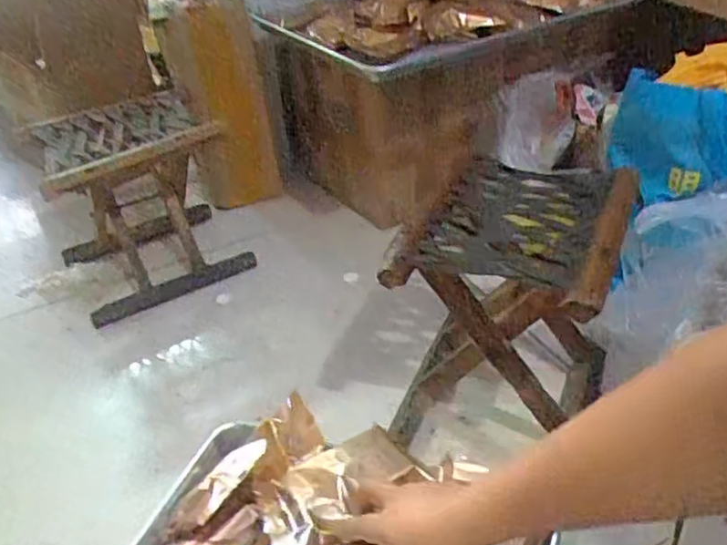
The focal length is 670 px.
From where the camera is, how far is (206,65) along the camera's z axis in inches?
47.36

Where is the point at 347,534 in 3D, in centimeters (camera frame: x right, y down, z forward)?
(-1.6, 25.0, 63.7)

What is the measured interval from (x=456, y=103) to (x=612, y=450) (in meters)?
0.77

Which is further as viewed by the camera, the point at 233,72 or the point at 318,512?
the point at 233,72

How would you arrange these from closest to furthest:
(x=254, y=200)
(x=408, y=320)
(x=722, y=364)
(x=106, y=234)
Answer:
(x=722, y=364) < (x=408, y=320) < (x=106, y=234) < (x=254, y=200)

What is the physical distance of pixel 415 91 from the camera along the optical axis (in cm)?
104.6

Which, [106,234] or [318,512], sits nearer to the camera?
[318,512]

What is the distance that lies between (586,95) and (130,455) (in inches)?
38.21

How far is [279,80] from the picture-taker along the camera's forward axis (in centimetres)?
126.8

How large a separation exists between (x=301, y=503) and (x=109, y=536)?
0.24 metres

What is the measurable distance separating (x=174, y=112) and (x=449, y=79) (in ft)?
1.47

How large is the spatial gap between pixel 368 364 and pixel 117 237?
1.678 feet

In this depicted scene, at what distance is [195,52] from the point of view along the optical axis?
1195mm

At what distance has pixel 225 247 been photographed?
1161 mm

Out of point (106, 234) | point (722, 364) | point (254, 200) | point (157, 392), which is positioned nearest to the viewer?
point (722, 364)

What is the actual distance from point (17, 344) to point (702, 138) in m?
1.02

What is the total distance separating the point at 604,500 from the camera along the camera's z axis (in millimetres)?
417

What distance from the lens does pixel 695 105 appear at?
2.657 feet

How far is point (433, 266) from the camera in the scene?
66.9cm

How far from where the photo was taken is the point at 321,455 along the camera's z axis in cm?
71.0

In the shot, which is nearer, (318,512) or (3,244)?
(318,512)

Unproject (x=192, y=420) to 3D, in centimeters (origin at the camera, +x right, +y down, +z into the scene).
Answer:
(-22.5, 19.4, 87.6)

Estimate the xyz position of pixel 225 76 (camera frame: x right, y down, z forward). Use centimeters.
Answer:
(-25.1, -35.8, 121.7)
